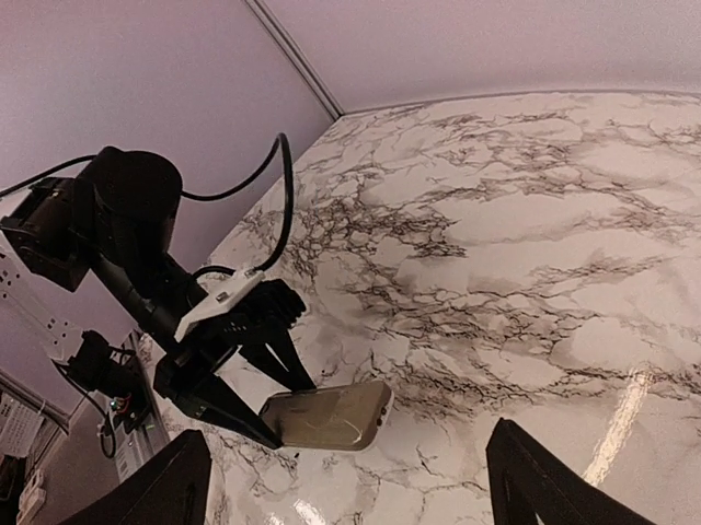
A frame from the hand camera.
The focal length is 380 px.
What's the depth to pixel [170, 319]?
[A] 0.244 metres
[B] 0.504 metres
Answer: A
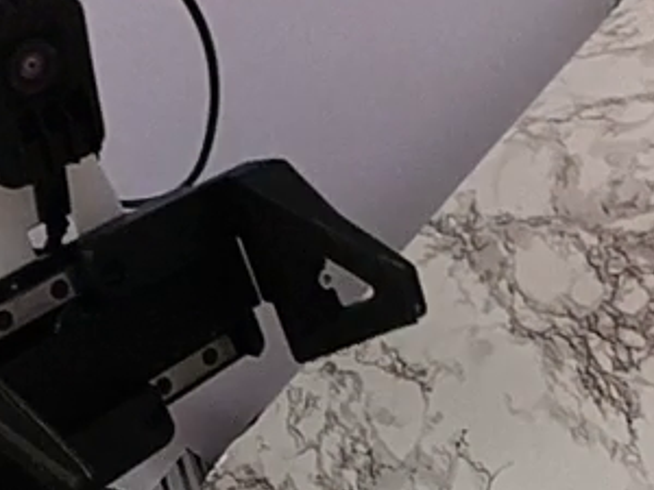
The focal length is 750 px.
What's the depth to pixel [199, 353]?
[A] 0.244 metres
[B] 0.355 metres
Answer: A
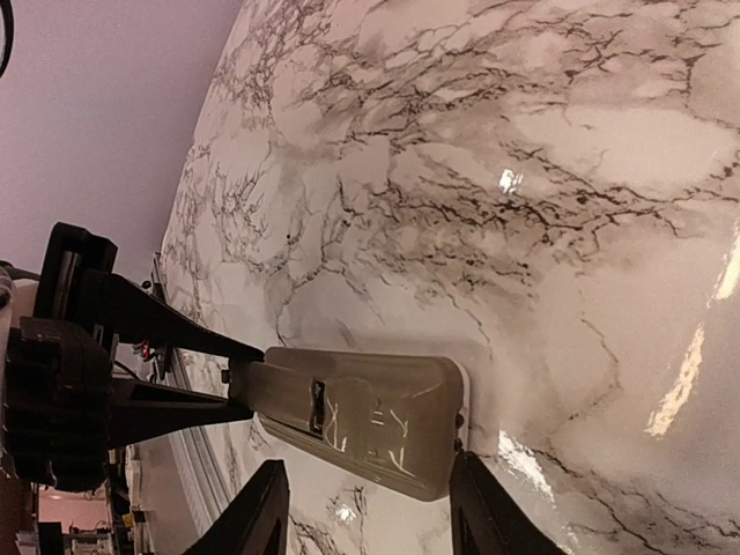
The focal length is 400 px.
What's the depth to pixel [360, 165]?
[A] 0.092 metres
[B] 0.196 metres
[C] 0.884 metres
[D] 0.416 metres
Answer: B
